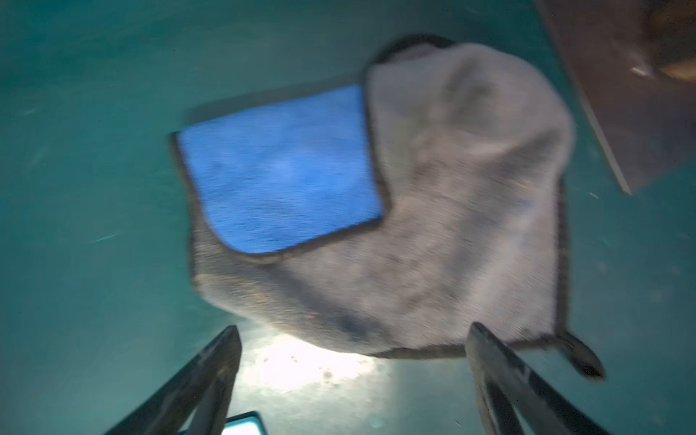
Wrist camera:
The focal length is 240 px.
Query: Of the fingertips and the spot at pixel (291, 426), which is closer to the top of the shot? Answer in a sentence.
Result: The fingertips are nearer the top of the shot than the spot at pixel (291, 426).
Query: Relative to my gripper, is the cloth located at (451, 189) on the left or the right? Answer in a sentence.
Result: The side of the gripper that the cloth located at (451, 189) is on is the right.
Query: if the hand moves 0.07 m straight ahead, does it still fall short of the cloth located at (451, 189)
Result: yes
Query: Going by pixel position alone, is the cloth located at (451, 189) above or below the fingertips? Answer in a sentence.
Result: In the image, the cloth located at (451, 189) is above the fingertips.
